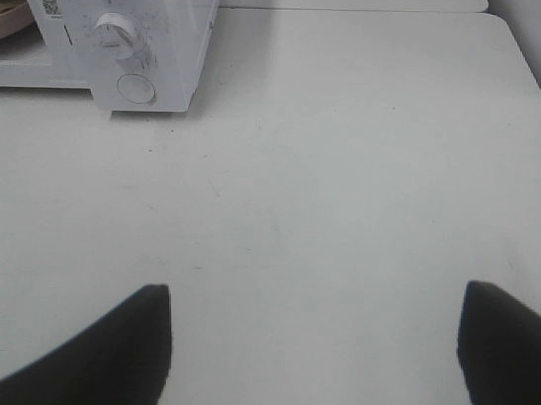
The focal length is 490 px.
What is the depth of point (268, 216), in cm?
44.8
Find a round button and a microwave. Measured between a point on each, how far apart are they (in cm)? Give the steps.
Round button: at (136, 90), depth ≈ 49.7 cm
Microwave: at (122, 36), depth ≈ 43.2 cm
Gap in the image plane ≈ 3.6 cm
Depth gap = 49.7 - 43.2 = 6.5 cm
Total distance = sqrt(gap in the image plane^2 + depth gap^2) = sqrt(3.6^2 + 6.5^2) = 7.4 cm
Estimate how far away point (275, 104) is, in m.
0.557
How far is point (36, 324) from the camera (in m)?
0.378
